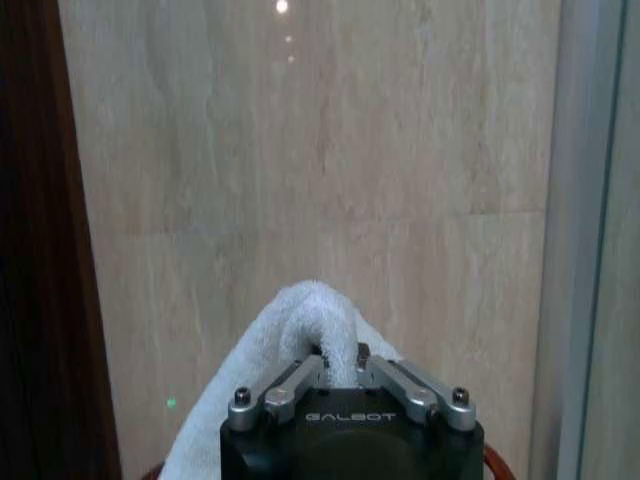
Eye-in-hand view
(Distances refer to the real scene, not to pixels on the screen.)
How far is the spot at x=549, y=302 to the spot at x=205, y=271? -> 415 millimetres
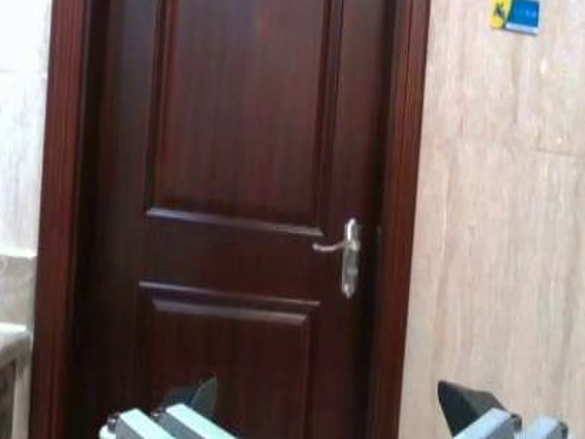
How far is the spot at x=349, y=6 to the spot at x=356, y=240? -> 436 millimetres
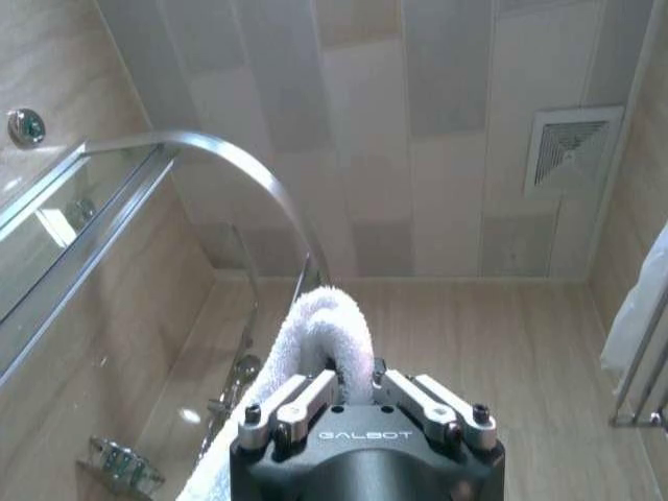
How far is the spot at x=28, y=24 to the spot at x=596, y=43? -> 1882 millimetres
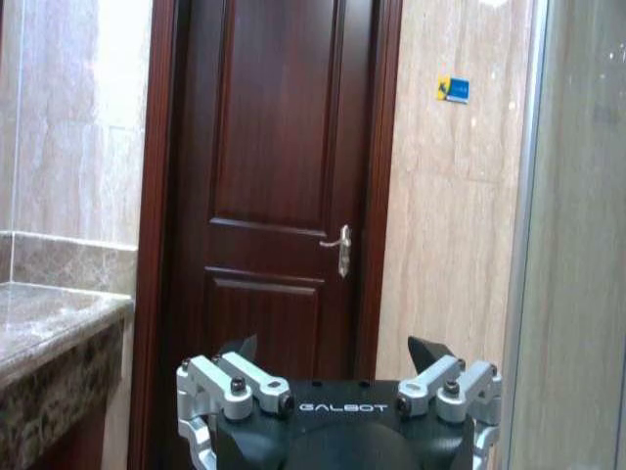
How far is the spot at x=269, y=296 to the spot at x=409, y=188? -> 585 millimetres
